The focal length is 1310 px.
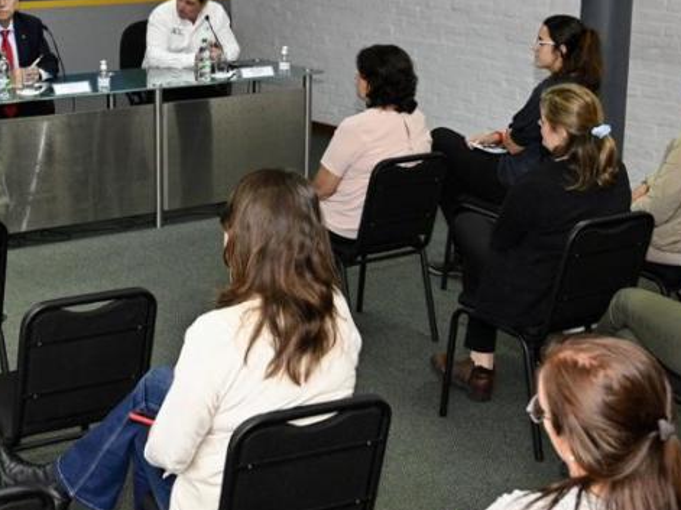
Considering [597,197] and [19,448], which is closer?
[19,448]

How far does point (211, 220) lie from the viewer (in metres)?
6.96

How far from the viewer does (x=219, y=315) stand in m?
2.58

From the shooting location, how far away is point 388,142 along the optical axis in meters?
5.05

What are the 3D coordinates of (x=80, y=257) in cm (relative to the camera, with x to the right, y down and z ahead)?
(-125, 2, 623)

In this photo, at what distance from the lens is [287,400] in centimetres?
264

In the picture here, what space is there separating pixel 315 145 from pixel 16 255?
329 centimetres

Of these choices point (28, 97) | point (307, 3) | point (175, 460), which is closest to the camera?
point (175, 460)

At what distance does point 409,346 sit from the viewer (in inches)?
203

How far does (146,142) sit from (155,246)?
1.97 ft

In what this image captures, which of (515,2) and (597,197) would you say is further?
(515,2)

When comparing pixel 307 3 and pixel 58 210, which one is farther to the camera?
pixel 307 3

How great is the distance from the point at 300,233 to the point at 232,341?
0.85 feet

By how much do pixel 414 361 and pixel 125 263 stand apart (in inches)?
70.0

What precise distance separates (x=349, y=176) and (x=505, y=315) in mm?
1100

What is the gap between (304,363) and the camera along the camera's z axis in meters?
2.64

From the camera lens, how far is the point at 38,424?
3.23 meters

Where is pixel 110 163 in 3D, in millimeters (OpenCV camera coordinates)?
(-1170, -465, 6589)

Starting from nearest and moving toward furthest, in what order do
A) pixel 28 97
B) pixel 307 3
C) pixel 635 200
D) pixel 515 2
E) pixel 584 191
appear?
pixel 584 191
pixel 635 200
pixel 28 97
pixel 515 2
pixel 307 3

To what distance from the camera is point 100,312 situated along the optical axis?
3158 millimetres

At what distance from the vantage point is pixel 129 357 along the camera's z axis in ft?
10.8

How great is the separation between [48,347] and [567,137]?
1.84 m

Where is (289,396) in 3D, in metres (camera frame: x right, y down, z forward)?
(-0.10, 0.28, 2.64)
